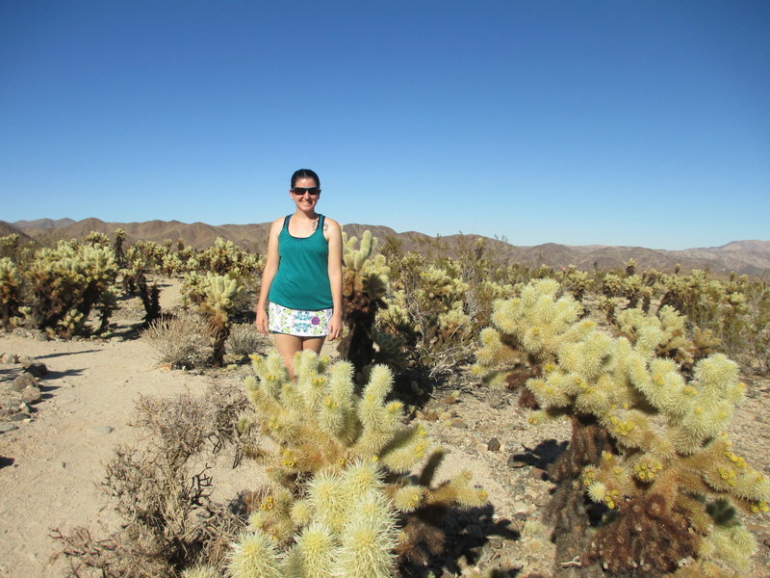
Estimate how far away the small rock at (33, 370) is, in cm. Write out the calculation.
Edge pixels: (22, 366), (48, 372)
True size ≈ 35.9 cm
Apparent size = √((48 − 22)² + (372 − 366)²) = 27 px
Focal length ≈ 430 px
Depth = focal length × true size / apparent size = 430 × 35.9 / 27 = 571.7 cm
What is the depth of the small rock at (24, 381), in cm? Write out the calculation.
Edge pixels: (11, 387), (36, 380)
True size ≈ 29.5 cm
Apparent size = √((36 − 11)² + (387 − 380)²) = 26 px
Depth = focal length × true size / apparent size = 430 × 29.5 / 26 = 487.9 cm
